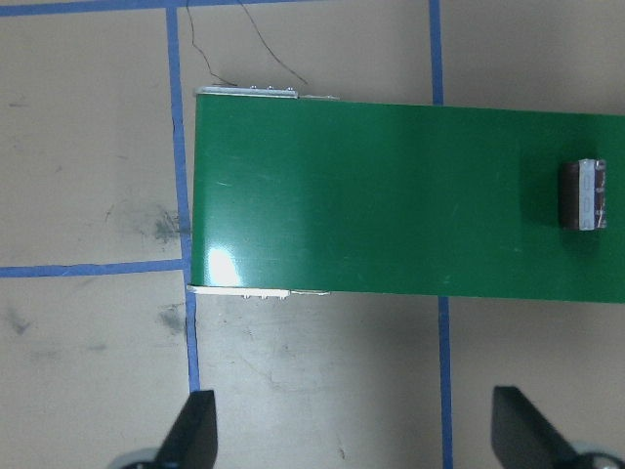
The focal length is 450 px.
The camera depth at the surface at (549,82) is 43 centimetres.
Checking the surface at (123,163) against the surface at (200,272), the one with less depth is the surface at (200,272).
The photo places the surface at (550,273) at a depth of 37 centimetres.
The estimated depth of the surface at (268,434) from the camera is 44 centimetres.
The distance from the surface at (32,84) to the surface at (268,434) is 40 centimetres.
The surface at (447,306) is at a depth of 44 centimetres.
